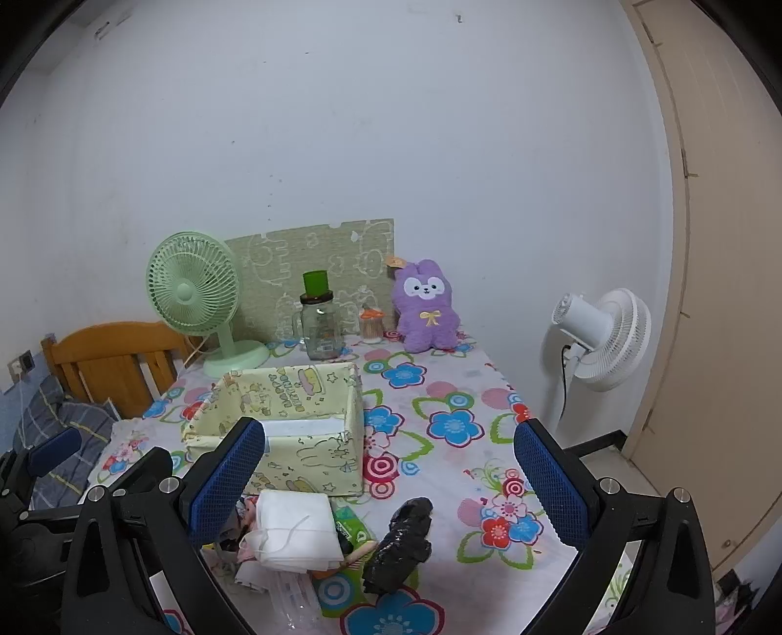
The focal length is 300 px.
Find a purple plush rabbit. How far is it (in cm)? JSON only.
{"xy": [422, 289], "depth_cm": 64.9}
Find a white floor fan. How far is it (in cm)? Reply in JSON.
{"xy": [612, 331], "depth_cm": 60.2}
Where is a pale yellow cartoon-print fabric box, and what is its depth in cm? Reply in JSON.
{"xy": [324, 464], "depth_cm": 27.7}
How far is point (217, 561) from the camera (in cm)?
20.6
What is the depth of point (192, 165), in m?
0.565
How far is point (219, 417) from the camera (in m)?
0.339
